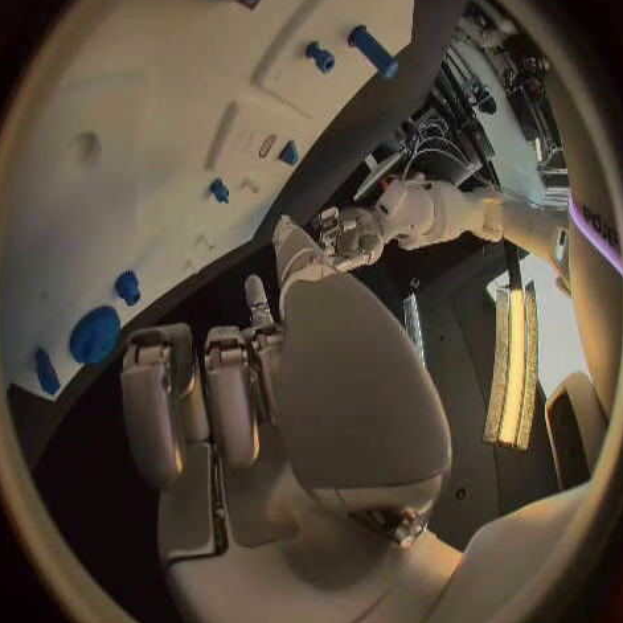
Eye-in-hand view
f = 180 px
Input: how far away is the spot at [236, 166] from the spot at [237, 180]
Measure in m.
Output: 0.032 meters
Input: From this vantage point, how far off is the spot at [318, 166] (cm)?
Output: 31.5 centimeters
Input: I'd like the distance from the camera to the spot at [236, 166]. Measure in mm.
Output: 138 millimeters
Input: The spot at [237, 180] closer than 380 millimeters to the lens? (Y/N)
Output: Y
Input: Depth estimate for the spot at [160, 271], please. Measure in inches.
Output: 6.4 inches
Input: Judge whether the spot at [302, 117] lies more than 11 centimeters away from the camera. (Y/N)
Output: Y
